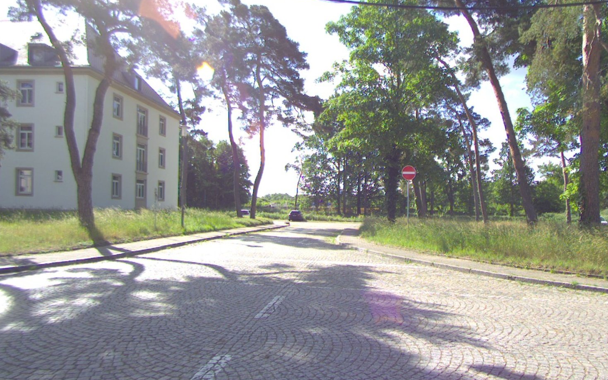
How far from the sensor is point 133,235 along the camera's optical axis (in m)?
17.0

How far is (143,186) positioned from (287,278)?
128ft

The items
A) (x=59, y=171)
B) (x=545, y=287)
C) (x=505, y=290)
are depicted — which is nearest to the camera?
(x=505, y=290)

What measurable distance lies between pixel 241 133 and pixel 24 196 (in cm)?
1980

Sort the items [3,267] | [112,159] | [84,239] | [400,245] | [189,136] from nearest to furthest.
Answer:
[3,267], [84,239], [400,245], [189,136], [112,159]

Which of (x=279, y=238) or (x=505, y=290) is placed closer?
(x=505, y=290)

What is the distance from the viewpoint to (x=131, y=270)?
936 centimetres

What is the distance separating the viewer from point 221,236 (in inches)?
794

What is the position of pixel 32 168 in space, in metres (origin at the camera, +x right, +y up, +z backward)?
(-22.11, 1.61, -35.26)

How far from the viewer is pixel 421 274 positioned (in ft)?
31.1

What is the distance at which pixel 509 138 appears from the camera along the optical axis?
64.8 feet

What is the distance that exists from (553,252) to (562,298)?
4.78 meters

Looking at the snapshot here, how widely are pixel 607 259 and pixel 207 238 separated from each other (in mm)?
15243

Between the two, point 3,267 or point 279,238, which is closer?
point 3,267

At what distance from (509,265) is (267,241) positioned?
978 centimetres

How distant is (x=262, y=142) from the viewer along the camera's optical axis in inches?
1551

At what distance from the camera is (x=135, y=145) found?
42217 millimetres

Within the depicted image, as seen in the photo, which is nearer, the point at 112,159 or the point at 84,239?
the point at 84,239

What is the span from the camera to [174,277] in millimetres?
8378

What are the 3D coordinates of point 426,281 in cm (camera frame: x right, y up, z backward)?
(270, -193, -869)

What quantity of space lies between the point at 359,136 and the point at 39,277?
15.1 m

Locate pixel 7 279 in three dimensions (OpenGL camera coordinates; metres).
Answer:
(-5.54, -1.62, -8.00)

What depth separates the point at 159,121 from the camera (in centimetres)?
4771
